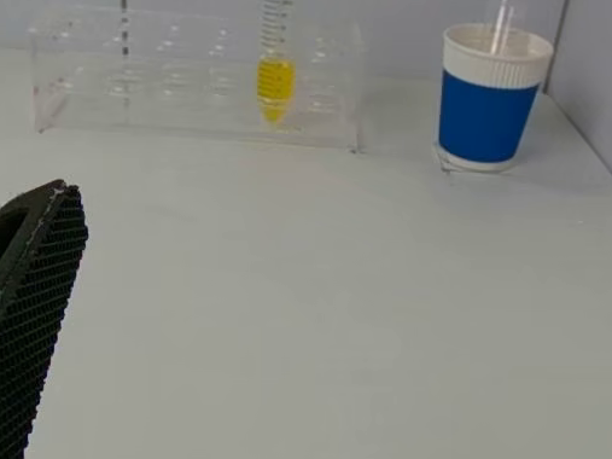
Q1. Please compare the spot at pixel x=430, y=149 and the spot at pixel x=186, y=341 and say which is nearer to the camera.
A1. The spot at pixel x=186, y=341

Q2. What's the camera depth reading for the spot at pixel x=338, y=267? Roughly is fine.
A2. 17 inches

Q3. What depth would a depth sensor at the camera report for the spot at pixel x=566, y=254? Roughly is fine.
A3. 19 inches

Q4. What distance separates the spot at pixel x=604, y=442 from the camera? Roughly is fine.
A4. 13 inches

Q5. Please report the distance between the lens and the spot at pixel x=501, y=218. Roughly is fine.
A5. 20 inches

Q6. How far from the camera would you say the spot at pixel x=376, y=240 is? Roughly is fine.
A6. 19 inches

Q7. Distance of the spot at pixel x=604, y=442 relative to the spot at pixel x=186, y=341? Roughly is fine.
A7. 8 inches

